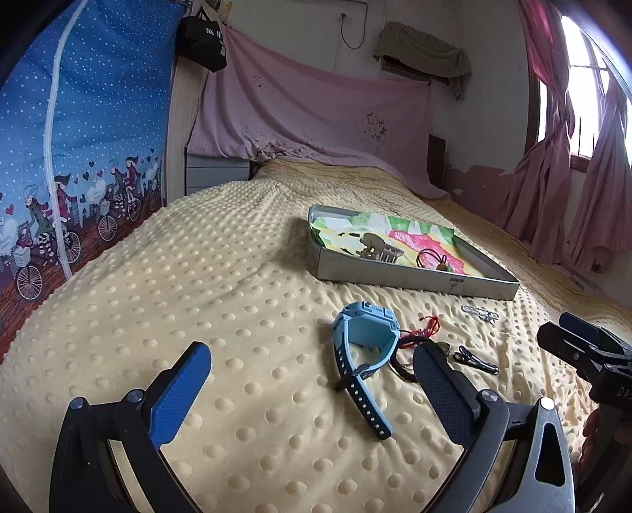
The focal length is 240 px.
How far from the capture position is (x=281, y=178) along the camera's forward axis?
3.228 feet

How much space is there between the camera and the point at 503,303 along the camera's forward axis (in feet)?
0.97

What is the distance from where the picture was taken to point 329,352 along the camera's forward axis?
18.3cm

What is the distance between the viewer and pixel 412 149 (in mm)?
1605

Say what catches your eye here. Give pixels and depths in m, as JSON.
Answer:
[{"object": "blue watch", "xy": [365, 336], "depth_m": 0.198}]

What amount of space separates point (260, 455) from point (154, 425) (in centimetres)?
7.8

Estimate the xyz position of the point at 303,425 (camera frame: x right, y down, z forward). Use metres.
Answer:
(-0.006, 0.092, 0.129)

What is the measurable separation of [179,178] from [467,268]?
149.9cm

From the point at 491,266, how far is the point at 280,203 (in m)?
0.47

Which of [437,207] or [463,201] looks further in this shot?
[463,201]

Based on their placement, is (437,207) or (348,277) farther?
(437,207)

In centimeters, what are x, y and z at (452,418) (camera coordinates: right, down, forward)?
(4.9, 5.0, 6.4)

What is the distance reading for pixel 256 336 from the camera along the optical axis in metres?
0.17

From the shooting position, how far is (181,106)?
3.259ft

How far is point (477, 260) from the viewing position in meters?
0.42

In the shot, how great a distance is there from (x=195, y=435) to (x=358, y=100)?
6.558 feet

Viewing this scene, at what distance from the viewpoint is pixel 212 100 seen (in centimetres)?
118.3

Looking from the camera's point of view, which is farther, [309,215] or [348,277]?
[309,215]
